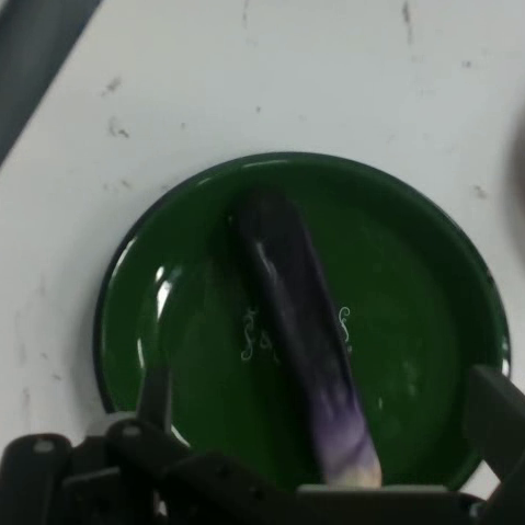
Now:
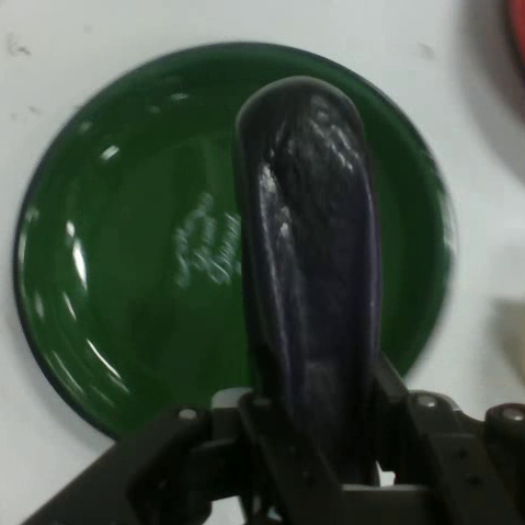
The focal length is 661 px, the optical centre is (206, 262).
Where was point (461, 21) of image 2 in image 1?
[510, 172]
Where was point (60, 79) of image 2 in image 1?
[153, 162]
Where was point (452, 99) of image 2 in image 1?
[499, 234]
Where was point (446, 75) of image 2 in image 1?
[495, 213]
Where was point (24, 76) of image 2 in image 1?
[121, 154]
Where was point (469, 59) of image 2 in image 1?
[515, 204]
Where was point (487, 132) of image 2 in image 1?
out of view
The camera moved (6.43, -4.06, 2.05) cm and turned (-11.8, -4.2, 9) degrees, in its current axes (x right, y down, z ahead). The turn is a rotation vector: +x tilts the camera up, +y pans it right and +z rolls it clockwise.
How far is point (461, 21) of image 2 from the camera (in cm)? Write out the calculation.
Match in image 1: (510, 172)
Lens distortion: small
Without the rotation = (510, 172) rotated by (11.8, 4.2, -9) degrees = (560, -35)
Disparity in x = 560 - 461 = 99 px
Pixels from centre = 560 - 206 = 354 px
Depth = (focal length * move right - pixels from centre * move ahead) / disparity = (661 * 6.43 - 354 * 2.05) / 99 = (4250.23 - 725.7) / 99 = 3524.53 / 99 = 35.6 cm
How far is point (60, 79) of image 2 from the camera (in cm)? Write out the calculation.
Match in image 1: (153, 162)
Lens distortion: small
Without the rotation = (153, 162) rotated by (11.8, 4.2, -9) degrees = (173, 24)
Disparity in x = 173 - 60 = 113 px
Pixels from centre = 173 - 206 = -33 px
Depth = (focal length * move right - pixels from centre * move ahead) / disparity = (661 * 6.43 - (-33) * 2.05) / 113 = (4250.23 - (-67.65)) / 113 = 4317.88 / 113 = 38.2 cm
